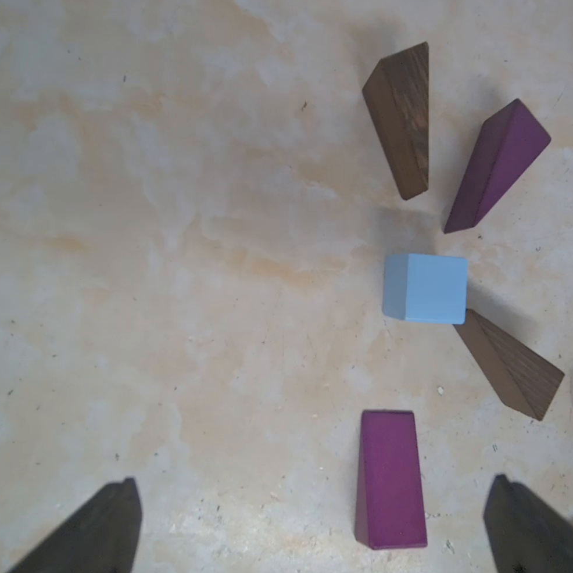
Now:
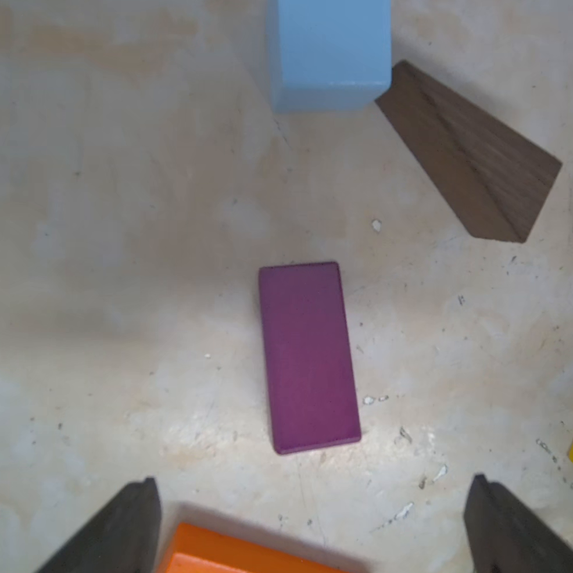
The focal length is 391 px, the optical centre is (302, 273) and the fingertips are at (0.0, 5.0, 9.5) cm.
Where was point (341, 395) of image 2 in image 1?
[412, 508]
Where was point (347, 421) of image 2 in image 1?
[417, 529]
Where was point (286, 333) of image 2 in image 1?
[376, 457]
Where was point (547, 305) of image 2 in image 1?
[555, 458]
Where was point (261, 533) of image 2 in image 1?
out of view
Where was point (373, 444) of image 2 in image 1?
[427, 551]
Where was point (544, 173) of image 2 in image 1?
[553, 379]
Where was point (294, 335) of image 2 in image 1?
[383, 461]
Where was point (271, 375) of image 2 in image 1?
[363, 487]
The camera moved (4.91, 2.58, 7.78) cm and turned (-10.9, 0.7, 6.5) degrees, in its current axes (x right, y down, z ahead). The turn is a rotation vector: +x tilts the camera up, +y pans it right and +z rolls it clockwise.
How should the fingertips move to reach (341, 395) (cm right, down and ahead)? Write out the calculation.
Match in image 1: (412, 508)
Lens distortion: small
Without the rotation = (412, 508) rotated by (10.9, -0.7, -6.5) degrees = (417, 404)
Parallax in x = 417 − 341 = 76 px
Pixels from centre = 417 − 302 = 115 px
Depth = (focal length × move right − pixels from centre × move ahead) / parallax = (391 × 4.91 − 115 × 7.78) / 76 = (1919.81 − 894.7) / 76 = 1025.11 / 76 = 13.5 cm
Right of the camera ≈ 1.3 cm
Down from the camera ≈ 3.9 cm
From the fingertips = (right, down, depth) − fingertips = (1.3, 3.9, 13.5) − (0.0, 5.0, 9.5) = (1.3, -1.1, 4.0) cm
Between the fingers? no
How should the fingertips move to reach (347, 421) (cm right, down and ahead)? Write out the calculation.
Match in image 1: (417, 529)
Lens distortion: small
Without the rotation = (417, 529) rotated by (10.9, -0.7, -6.5) degrees = (423, 420)
Parallax in x = 423 − 347 = 76 px
Pixels from centre = 423 − 302 = 121 px
Depth = (focal length × move right − pixels from centre × move ahead) / parallax = (391 × 4.91 − 121 × 7.78) / 76 = (1919.81 − 941.38) / 76 = 978.43 / 76 = 12.9 cm
Right of the camera ≈ 1.5 cm
Down from the camera ≈ 4.5 cm
From the fingertips = (right, down, depth) − fingertips = (1.5, 4.5, 12.9) − (0.0, 5.0, 9.5) = (1.5, -0.5, 3.4) cm
Between the fingers? no
